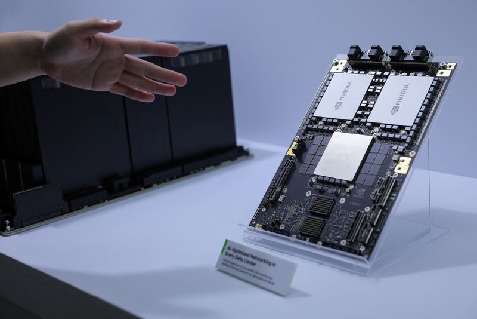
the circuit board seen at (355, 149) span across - 0.18 metres.
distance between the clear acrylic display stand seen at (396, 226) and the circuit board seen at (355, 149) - 0.15 metres.
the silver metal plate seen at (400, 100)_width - 0.07 metres.
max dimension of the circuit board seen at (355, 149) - 0.34 metres.
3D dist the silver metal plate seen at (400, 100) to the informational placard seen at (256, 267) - 0.35 metres.
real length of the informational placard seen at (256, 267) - 0.10 metres.
